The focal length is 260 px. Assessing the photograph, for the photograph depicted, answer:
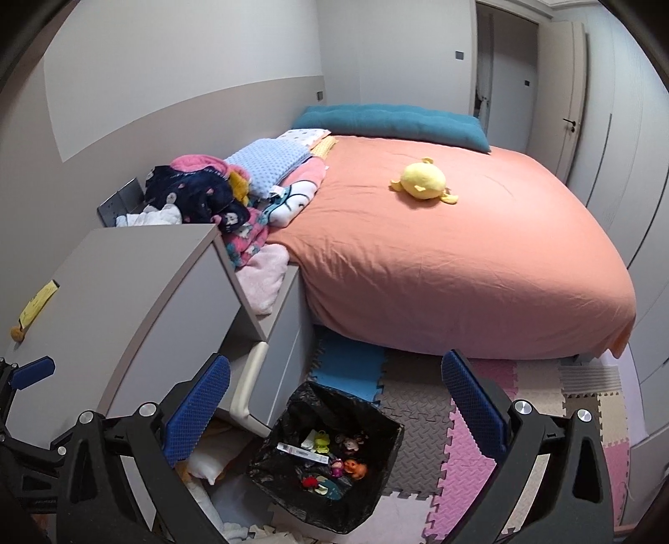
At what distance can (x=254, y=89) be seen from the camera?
1.08 meters

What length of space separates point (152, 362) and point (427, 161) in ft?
3.61

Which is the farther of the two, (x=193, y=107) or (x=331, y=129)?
(x=331, y=129)

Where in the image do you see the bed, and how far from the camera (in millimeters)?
(460,268), 693 millimeters

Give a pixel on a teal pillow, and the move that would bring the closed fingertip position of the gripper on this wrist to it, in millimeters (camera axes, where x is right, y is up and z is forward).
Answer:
[389,121], offset (372, 1125, 1359)

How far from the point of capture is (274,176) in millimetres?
839

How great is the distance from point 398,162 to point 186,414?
4.471 ft

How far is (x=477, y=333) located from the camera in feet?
2.57

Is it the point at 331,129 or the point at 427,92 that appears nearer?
the point at 331,129

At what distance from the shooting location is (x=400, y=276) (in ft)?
2.37

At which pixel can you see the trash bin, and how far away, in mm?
[376, 423], 649 mm

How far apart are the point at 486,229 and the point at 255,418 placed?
36.22 inches

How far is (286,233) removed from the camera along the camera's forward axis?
78.8 cm

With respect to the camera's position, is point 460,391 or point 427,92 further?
point 427,92

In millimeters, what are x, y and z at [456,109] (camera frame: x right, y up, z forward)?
(1301, 1838, 2079)

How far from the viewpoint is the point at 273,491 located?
1.657 ft

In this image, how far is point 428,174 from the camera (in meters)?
0.88

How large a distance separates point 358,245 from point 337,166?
2.028ft

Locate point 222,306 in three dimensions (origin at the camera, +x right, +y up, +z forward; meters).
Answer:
(-0.194, -0.042, 0.414)

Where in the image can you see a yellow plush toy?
(423, 180)

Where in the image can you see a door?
(573,105)

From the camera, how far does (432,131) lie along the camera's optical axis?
1.44 meters
